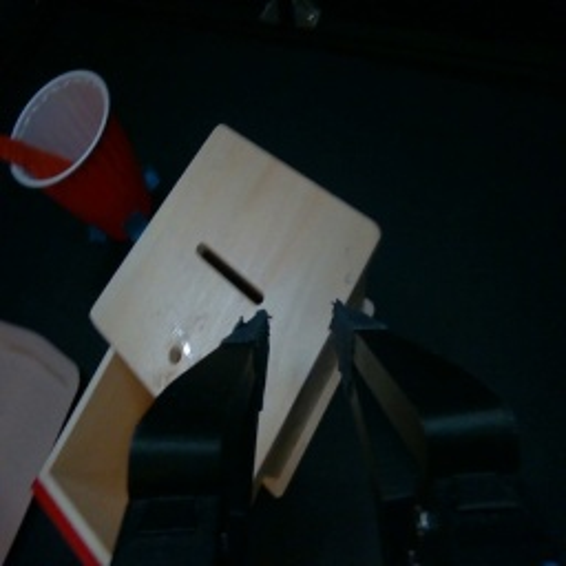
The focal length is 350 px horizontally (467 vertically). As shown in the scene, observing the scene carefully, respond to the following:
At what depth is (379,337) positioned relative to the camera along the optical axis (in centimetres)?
11.0

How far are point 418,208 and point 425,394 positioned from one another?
0.27m

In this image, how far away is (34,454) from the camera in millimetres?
325

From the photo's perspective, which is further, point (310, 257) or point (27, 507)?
point (27, 507)

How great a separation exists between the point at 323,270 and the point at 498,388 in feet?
0.54

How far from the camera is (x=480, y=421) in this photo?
73mm

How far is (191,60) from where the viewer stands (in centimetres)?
48.4

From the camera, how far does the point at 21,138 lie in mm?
318

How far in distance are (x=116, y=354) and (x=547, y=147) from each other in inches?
15.58

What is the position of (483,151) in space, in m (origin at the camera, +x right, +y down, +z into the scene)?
(0.193, -0.095, 0.335)

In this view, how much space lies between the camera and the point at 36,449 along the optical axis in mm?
326

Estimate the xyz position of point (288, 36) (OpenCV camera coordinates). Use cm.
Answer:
(0.5, -24.1, 45.4)

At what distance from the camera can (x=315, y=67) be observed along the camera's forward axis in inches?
16.76

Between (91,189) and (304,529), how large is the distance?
0.942ft

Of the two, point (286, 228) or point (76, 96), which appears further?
point (76, 96)

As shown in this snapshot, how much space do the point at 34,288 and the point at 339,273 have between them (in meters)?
0.38

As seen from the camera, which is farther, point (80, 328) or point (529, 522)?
point (80, 328)

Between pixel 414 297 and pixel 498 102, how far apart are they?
188 millimetres

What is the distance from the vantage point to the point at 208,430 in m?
0.07

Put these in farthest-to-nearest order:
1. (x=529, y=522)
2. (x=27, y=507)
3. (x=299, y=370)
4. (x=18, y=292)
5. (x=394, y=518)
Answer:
1. (x=18, y=292)
2. (x=27, y=507)
3. (x=299, y=370)
4. (x=394, y=518)
5. (x=529, y=522)

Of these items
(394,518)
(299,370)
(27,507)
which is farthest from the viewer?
(27,507)

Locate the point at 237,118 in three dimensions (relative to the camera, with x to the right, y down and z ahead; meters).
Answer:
(-0.058, -0.149, 0.424)

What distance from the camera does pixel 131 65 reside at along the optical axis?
51.1cm
